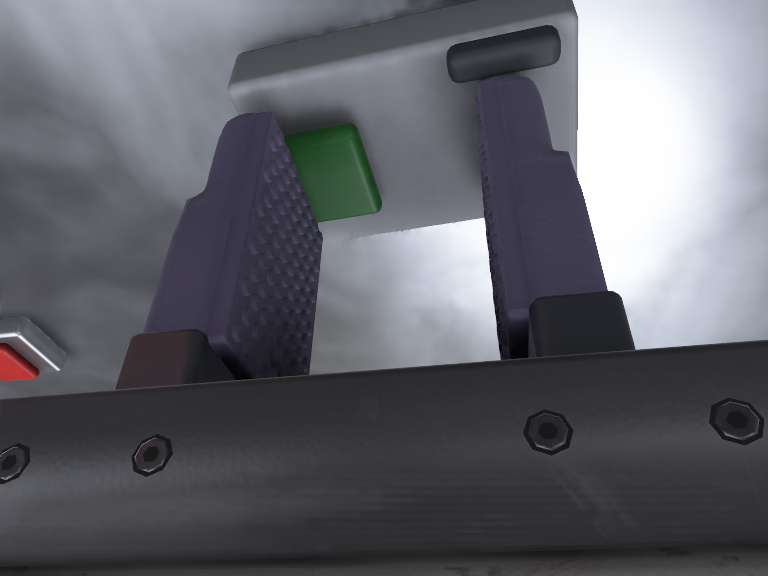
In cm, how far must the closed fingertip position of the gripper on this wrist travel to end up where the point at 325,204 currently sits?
1.8

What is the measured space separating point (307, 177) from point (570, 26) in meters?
0.059

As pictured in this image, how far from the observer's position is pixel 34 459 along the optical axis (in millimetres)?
71

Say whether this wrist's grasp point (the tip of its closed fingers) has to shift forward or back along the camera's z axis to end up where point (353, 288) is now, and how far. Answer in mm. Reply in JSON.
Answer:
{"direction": "forward", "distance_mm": 63}

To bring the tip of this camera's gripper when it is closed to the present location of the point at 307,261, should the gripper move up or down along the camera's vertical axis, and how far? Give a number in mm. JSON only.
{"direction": "down", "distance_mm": 19}

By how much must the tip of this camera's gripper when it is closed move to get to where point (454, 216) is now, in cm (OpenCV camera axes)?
(1.6, 0.8, 1.8)

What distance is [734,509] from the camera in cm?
5.5

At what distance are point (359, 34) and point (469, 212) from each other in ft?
0.156

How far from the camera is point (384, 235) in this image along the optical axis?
0.568ft

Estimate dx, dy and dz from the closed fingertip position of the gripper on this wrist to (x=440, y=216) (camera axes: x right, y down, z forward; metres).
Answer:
(0.012, 0.008, 0.018)

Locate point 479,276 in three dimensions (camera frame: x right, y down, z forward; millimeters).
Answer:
(29, -3, 187)

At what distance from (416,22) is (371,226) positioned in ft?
0.161

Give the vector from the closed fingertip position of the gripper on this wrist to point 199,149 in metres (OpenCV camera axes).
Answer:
(-0.046, -0.009, 0.021)

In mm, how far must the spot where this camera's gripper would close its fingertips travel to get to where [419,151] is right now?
8

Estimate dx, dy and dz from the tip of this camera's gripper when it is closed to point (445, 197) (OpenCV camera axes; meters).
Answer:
(0.013, 0.004, 0.013)

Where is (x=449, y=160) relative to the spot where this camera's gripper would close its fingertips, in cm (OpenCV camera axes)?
(1.3, -0.3, 0.5)

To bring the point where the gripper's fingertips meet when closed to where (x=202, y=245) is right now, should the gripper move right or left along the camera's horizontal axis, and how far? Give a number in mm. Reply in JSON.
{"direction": "left", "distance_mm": 30}

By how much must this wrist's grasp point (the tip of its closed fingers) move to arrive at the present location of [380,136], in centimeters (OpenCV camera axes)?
(-0.2, -0.7, 0.0)

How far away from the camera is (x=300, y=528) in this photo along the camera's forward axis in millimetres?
61

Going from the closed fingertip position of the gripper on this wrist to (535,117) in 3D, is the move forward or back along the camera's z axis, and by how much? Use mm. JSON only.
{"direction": "back", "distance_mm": 27}
